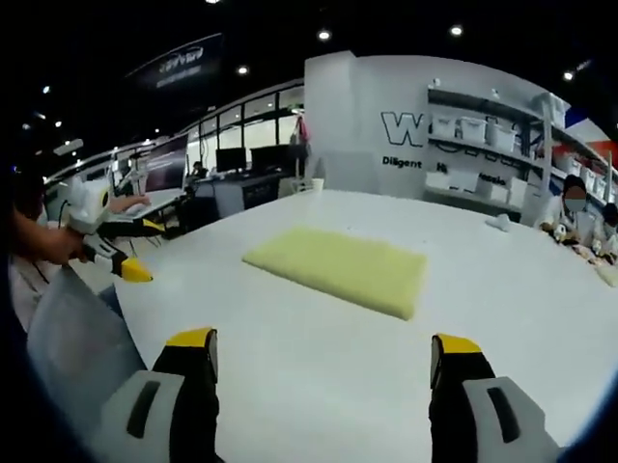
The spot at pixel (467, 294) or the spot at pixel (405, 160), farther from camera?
The spot at pixel (405, 160)
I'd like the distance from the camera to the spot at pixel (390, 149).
Approximately 2.40m
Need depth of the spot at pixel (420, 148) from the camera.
Approximately 2.20m
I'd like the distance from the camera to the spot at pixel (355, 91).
Approximately 2.20m
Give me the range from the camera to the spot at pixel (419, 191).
Approximately 2.40m
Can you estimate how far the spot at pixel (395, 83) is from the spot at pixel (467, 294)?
Approximately 2.87m
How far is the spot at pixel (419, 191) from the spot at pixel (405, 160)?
Approximately 0.45m
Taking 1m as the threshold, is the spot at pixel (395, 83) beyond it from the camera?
Yes
